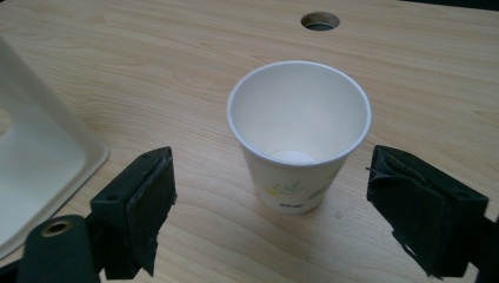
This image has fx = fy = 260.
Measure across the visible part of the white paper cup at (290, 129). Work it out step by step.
Actual size ≈ 6.5 cm
Edge pixels: (233, 90), (341, 164)
Size in the image = sqrt((341 - 233)^2 + (164 - 90)^2) = 131 px
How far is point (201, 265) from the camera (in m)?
0.164
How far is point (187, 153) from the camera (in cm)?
21.8
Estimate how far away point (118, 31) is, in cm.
36.0
